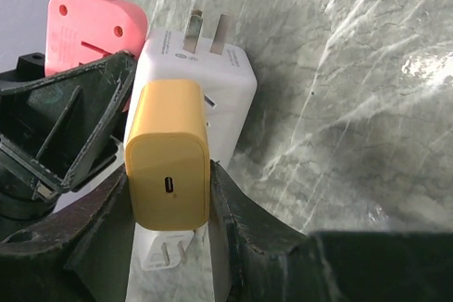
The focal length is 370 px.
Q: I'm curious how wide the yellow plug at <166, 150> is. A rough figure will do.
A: about 27mm
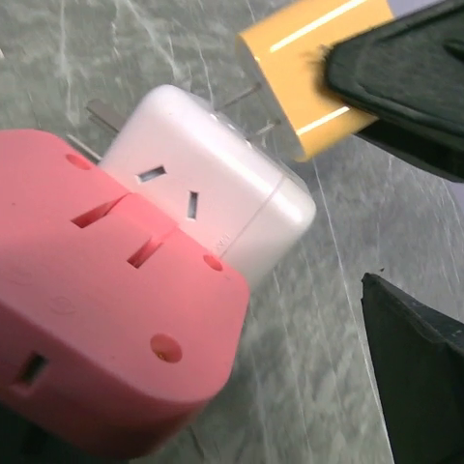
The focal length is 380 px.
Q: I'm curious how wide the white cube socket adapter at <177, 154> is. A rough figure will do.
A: about 29mm
